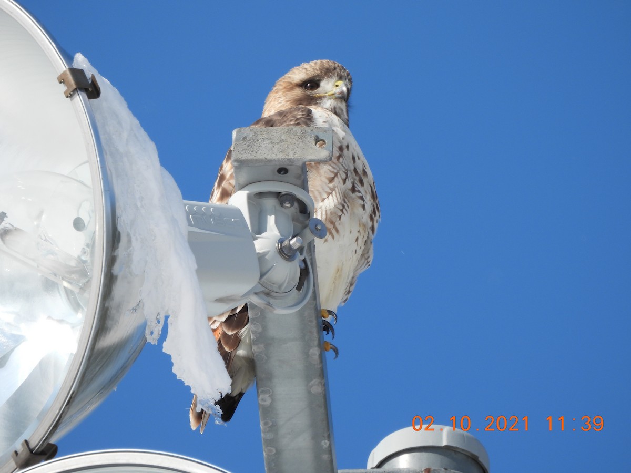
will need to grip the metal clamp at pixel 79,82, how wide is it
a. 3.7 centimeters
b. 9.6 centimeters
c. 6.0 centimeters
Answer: a
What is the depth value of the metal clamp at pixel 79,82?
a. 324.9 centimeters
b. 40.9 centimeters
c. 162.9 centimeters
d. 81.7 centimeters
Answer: c
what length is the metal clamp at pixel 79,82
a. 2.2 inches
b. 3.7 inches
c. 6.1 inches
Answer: a
